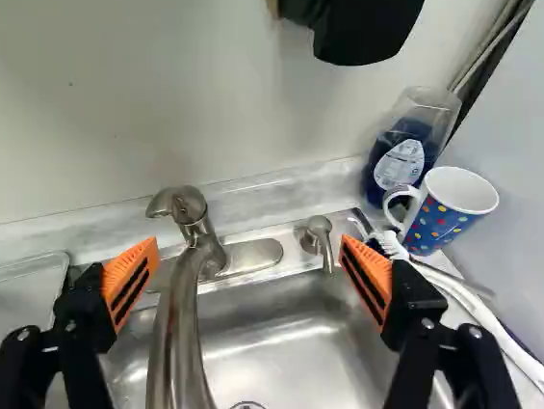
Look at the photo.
the bottle at (401, 165) maximum length ... 21.1cm
camera proximity the blue mug at (446, 220) vs the steel sink at (286, 347) ... the blue mug
